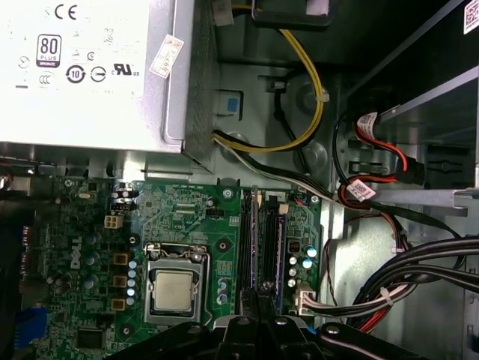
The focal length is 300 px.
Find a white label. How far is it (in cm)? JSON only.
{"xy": [361, 191], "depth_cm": 17.7}
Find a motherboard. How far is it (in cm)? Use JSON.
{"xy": [137, 259], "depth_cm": 24.5}
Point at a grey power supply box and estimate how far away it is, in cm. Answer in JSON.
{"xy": [108, 80], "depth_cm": 10.7}
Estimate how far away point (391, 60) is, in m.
0.18
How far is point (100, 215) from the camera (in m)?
0.25
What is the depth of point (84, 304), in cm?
24.5
